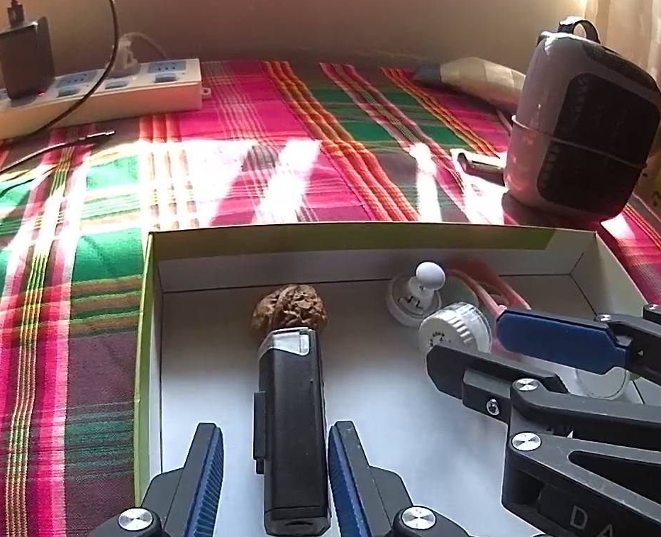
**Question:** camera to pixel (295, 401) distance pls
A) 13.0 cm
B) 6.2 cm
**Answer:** A

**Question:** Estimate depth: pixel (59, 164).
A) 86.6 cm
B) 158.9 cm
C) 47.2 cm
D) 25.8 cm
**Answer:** D

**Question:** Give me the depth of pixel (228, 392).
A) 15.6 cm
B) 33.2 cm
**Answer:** A

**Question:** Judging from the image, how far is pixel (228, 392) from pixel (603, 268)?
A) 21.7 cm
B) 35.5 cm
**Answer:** A

